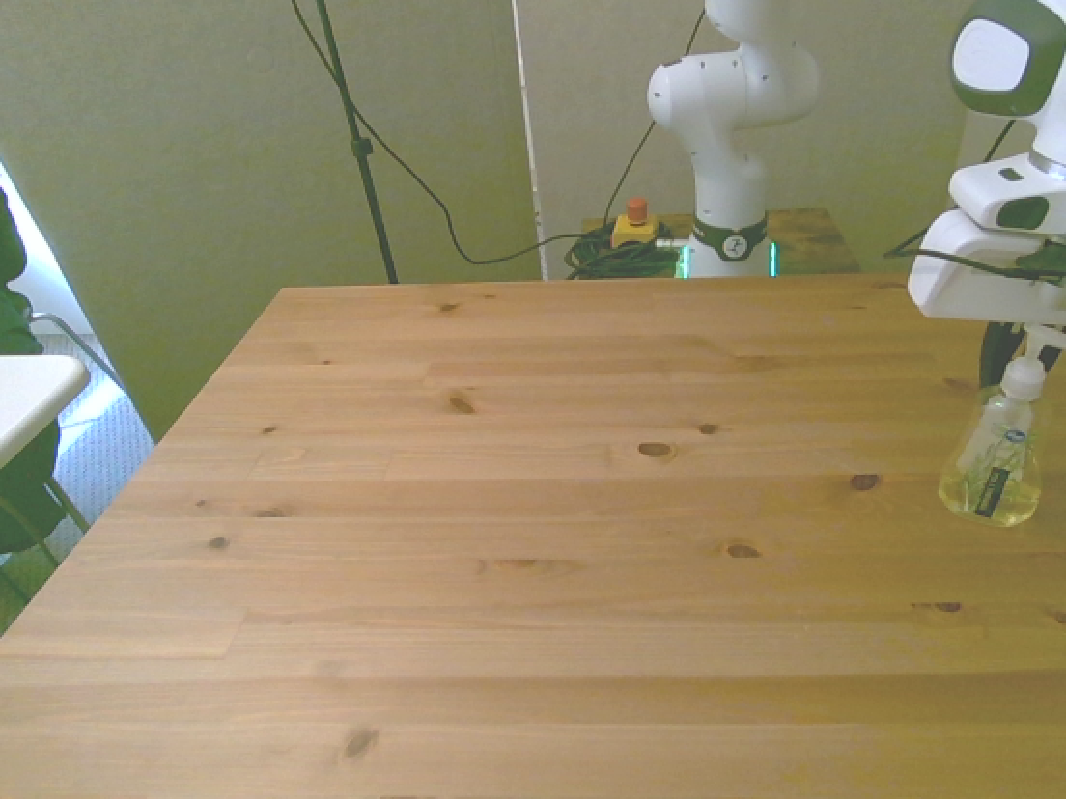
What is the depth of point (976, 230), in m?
0.53
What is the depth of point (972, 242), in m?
0.53
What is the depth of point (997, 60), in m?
0.53
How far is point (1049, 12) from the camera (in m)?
0.50
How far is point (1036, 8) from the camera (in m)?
0.51
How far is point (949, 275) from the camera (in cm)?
55.1
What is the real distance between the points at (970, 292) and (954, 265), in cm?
2.9
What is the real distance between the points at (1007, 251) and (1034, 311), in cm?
5.7
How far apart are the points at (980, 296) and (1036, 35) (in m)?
0.18
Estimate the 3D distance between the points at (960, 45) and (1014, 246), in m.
0.15
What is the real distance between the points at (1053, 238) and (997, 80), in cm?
11.8
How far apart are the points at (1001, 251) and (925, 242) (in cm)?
5.1
